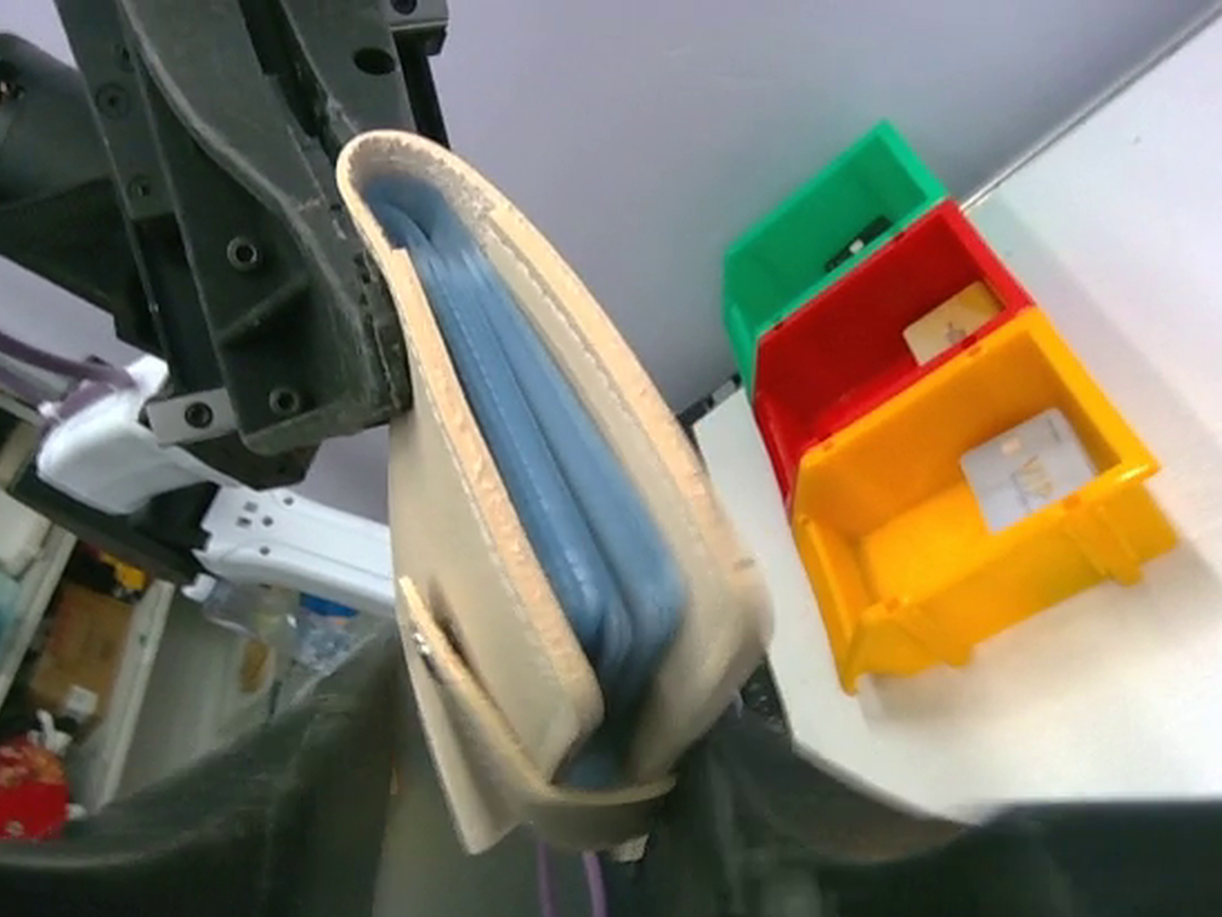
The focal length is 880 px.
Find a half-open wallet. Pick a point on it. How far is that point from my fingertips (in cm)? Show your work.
Where the fingertips would meet: at (521, 656), depth ≈ 14.9 cm
Half-open wallet: at (583, 603), depth ≈ 8.6 cm
Forward = object depth - fingertip depth = 8.6 - 14.9 = -6.3 cm
Right of the fingertips ≈ 0.9 cm
Down from the fingertips ≈ -1.3 cm
Total distance = √(forward² + right² + down²) = √((-6.3)² + 0.9² + (-1.3)²) = 6.5 cm
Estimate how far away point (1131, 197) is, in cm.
52.0
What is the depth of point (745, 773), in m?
0.088
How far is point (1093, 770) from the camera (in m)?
0.389
